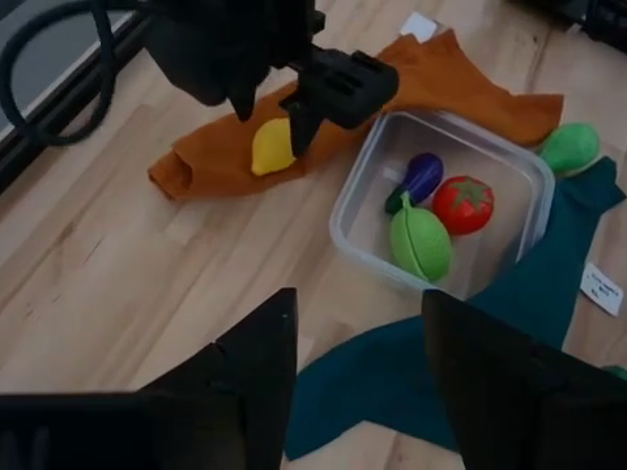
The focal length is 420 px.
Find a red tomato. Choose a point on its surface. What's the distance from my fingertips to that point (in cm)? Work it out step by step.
Where the fingertips would meet: pixel (362, 313), depth ≈ 11.0 cm
Red tomato: pixel (464, 197), depth ≈ 38.2 cm
Forward = object depth − fingertip depth = 38.2 − 11.0 = 27.2 cm
Right of the fingertips ≈ 11.8 cm
Down from the fingertips ≈ -5.6 cm
Distance = √(forward² + right² + down²) = √(27.2² + 11.8² + (-5.6)²) = 30.2 cm
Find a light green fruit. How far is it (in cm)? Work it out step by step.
Pixel: (419, 239)
Edges: (392, 221), (449, 265)
Size in pixels = √((449 − 392)² + (265 − 221)²) = 72 px
Physical size ≈ 6.2 cm
Depth = focal length × physical size / size in pixels = 420 × 6.2 / 72 = 36.2 cm
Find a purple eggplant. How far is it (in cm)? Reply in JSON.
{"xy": [426, 169], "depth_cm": 40.5}
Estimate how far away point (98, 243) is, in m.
0.358
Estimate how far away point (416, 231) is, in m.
0.363
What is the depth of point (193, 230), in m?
0.377
